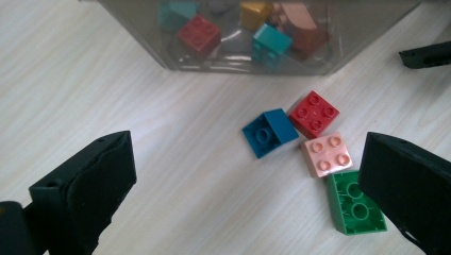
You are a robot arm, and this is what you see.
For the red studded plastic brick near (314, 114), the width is 4 cm.
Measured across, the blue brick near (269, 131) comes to 4 cm.
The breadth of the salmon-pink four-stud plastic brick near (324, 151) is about 3 cm.
